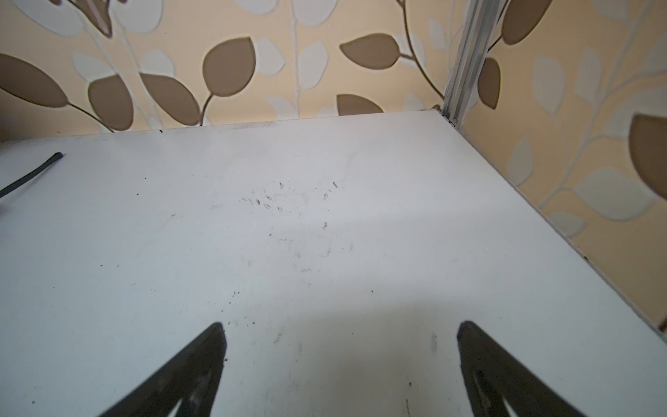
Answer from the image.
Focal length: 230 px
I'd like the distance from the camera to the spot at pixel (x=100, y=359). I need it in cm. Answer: 17.2 cm.
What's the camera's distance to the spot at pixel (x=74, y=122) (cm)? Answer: 43.0 cm.
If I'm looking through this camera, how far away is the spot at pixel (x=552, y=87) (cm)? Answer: 31.5 cm.
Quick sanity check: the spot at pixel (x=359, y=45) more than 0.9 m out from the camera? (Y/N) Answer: N.
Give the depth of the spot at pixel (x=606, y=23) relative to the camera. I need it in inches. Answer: 9.9 in.
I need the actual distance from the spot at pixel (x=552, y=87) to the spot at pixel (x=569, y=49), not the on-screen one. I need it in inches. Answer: 1.6 in.
